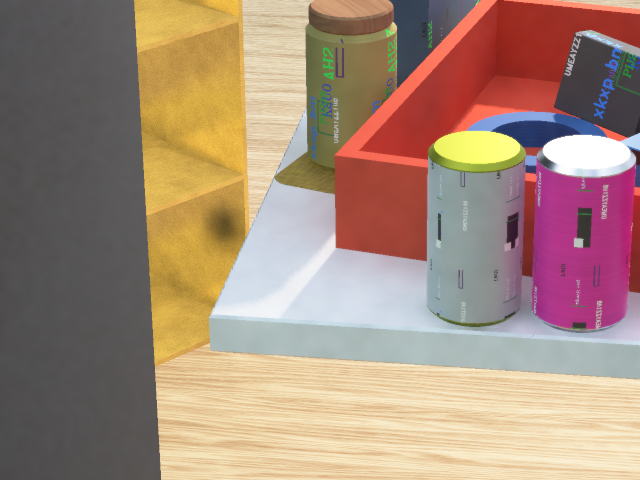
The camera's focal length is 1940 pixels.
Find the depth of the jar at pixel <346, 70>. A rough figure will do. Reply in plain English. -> The jar at pixel <346, 70> sits about 1.5 m away.
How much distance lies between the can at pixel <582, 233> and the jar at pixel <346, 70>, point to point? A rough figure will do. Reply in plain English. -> 0.3 m or so.
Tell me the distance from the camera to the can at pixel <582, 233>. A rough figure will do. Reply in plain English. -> It's 1.3 m away.
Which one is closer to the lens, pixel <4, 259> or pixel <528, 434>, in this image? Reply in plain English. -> Pixel <4, 259> is closer to the camera.
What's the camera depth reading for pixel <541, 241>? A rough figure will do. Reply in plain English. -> It's 1.3 m away.
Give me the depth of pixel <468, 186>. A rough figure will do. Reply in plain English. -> It's roughly 1.3 m from the lens.
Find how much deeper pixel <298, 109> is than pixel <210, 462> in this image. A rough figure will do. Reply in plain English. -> 1.1 m farther.
